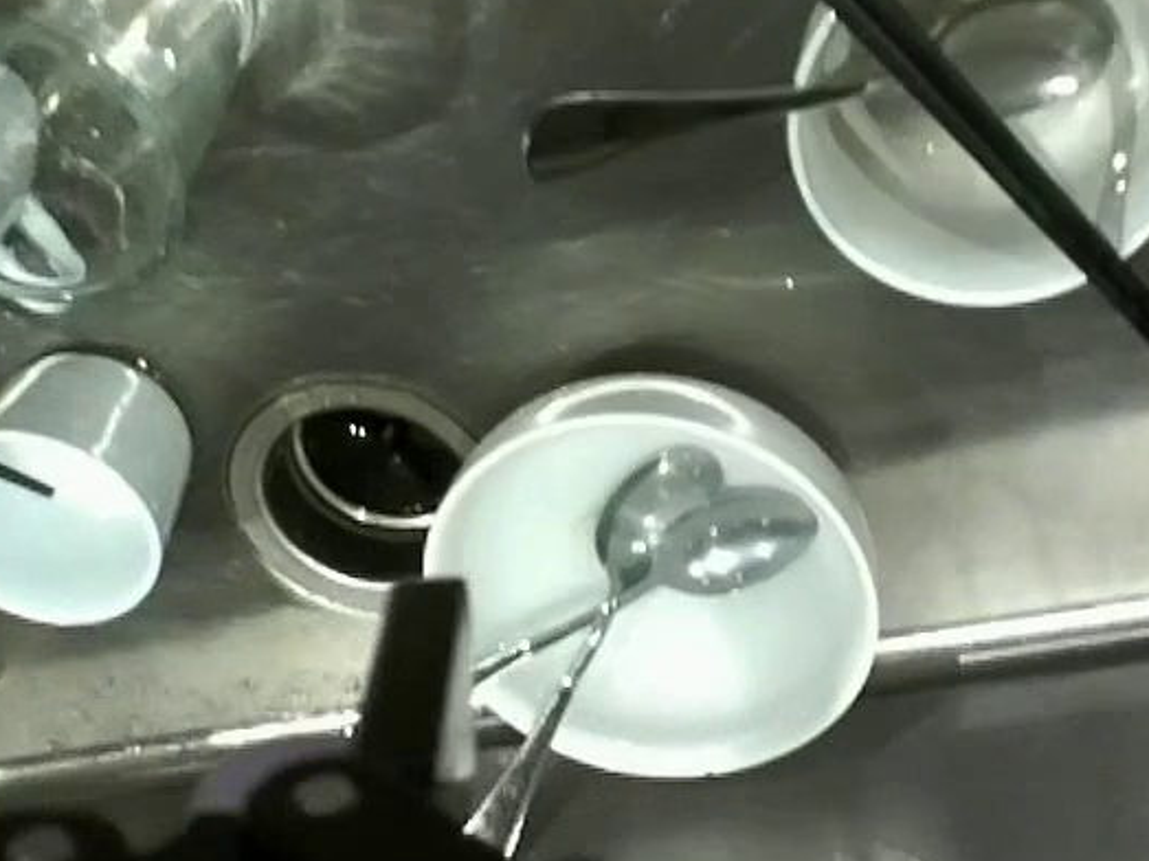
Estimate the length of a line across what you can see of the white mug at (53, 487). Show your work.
Real span ≈ 9.7 cm
Edges: (38, 623), (68, 354)
Span in pixels = √((68 - 38)² + (623 - 354)²) = 271 px
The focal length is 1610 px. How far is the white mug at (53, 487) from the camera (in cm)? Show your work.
Distance = focal length · real span / span in pixels = 1610 · 9.7 / 271 = 57.6 cm
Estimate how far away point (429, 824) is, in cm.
11.3
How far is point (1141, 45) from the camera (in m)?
0.44
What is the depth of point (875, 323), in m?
0.56
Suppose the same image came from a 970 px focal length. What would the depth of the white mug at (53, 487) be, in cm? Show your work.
Distance = focal length · real span / span in pixels = 970 · 9.7 / 271 = 34.7 cm
